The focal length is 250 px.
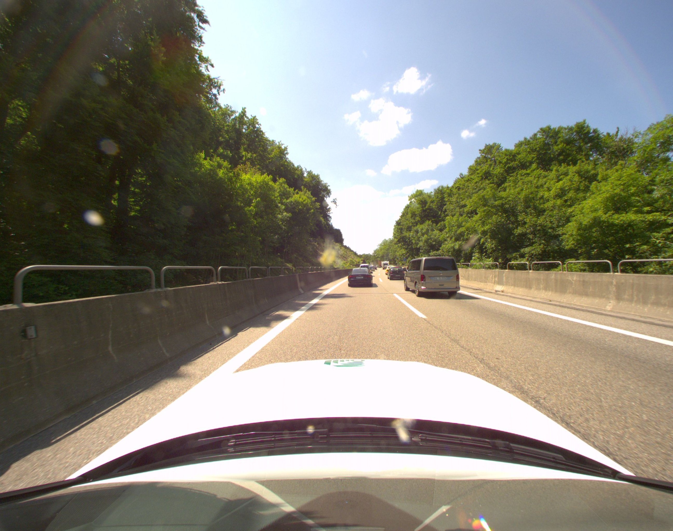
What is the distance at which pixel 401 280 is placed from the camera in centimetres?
2512

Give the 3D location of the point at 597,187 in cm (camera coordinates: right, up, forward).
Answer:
(1439, 423, 1413)

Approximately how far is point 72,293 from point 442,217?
186ft

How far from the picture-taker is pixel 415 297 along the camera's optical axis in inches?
475

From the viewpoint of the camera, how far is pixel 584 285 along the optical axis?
8748 mm

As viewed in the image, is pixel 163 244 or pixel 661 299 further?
pixel 163 244

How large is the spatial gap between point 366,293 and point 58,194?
15894mm

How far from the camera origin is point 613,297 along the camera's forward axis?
7.72 m

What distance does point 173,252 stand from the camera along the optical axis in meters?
20.8

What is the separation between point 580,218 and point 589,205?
2.57 ft

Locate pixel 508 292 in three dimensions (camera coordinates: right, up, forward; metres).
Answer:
(8.50, -1.44, 12.79)

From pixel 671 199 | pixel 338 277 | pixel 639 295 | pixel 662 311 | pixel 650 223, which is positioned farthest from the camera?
pixel 338 277

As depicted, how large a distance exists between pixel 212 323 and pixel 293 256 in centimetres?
5349

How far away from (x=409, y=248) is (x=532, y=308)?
66.3 m

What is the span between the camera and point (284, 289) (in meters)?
11.6

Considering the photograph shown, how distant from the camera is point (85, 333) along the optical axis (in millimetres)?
3024

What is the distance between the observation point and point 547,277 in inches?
410

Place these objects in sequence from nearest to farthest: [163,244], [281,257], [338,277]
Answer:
[163,244] < [338,277] < [281,257]

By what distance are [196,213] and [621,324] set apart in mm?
32905

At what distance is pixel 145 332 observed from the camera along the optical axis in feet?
12.7

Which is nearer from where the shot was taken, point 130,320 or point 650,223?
point 130,320

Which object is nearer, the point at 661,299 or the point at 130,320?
the point at 130,320

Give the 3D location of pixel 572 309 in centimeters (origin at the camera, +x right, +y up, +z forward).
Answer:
(755, -147, 821)
